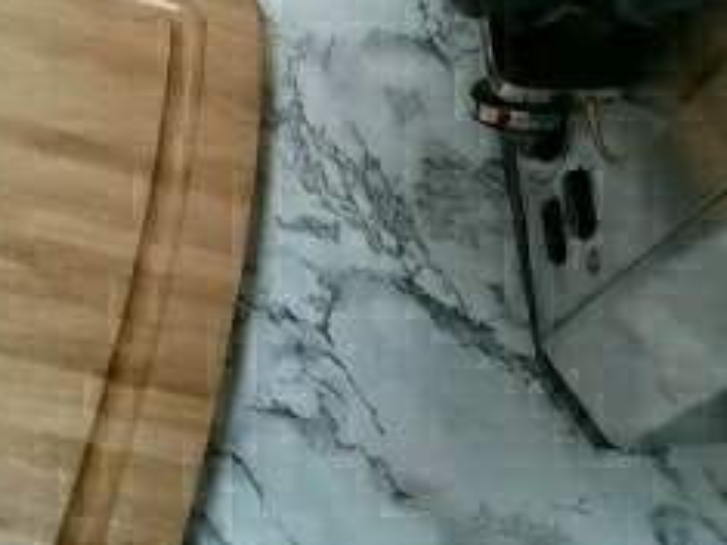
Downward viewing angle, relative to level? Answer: Approx. 67°
